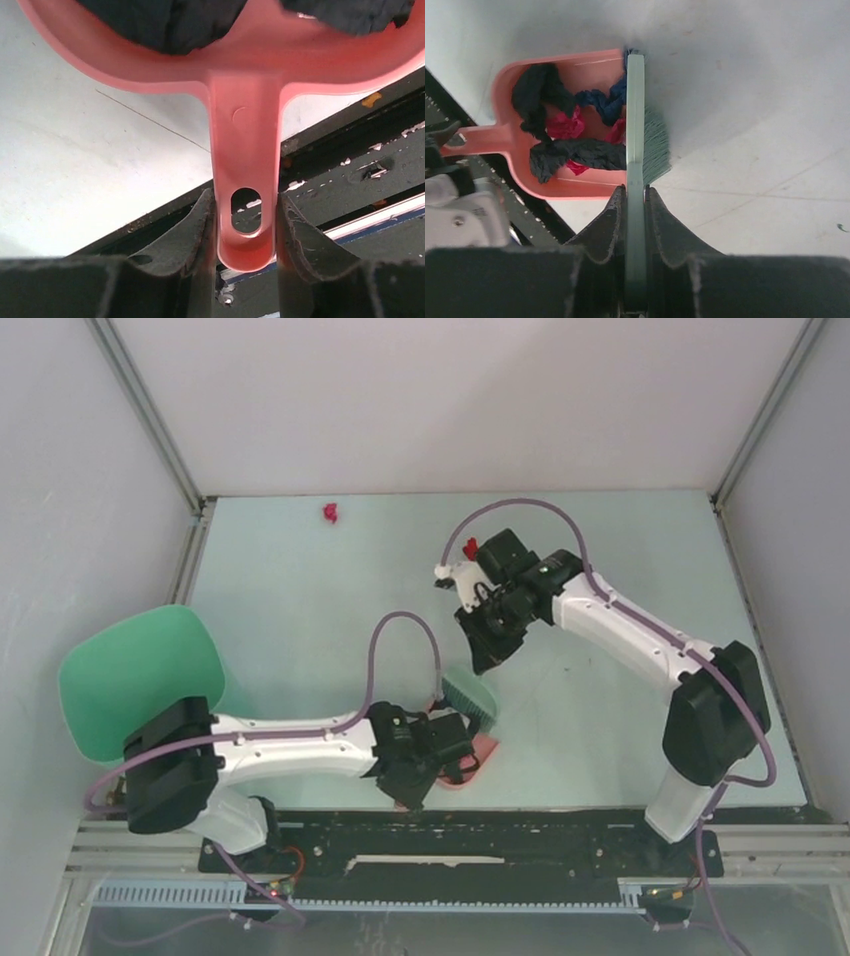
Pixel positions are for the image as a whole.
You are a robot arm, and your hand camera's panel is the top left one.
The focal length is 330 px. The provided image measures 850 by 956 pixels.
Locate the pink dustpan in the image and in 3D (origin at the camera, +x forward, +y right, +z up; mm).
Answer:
[246,130], at (120, 13, 11)

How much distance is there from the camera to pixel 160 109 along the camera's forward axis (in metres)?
0.16

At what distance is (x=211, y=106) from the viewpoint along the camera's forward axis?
0.12m

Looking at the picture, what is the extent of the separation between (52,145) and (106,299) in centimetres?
16.5

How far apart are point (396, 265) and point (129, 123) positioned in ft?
0.49

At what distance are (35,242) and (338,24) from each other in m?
0.23

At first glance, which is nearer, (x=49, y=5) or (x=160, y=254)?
(x=160, y=254)

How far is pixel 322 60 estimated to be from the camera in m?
0.12

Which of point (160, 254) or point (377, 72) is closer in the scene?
point (160, 254)

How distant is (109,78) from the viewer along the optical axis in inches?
4.42

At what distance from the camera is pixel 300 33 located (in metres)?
0.12

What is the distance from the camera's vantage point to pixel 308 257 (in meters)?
0.08

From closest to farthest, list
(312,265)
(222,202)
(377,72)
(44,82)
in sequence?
(312,265)
(377,72)
(222,202)
(44,82)

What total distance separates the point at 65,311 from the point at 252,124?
95 mm

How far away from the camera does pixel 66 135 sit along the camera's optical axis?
0.576 ft

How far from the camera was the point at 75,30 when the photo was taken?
0.11m

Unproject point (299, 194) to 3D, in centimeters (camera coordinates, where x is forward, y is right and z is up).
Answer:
(18.2, 5.0, -2.0)

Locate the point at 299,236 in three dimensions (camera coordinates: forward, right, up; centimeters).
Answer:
(9.1, 2.5, -2.3)

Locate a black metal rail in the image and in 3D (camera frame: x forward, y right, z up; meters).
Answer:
(423,130), at (0.146, 0.104, 0.014)
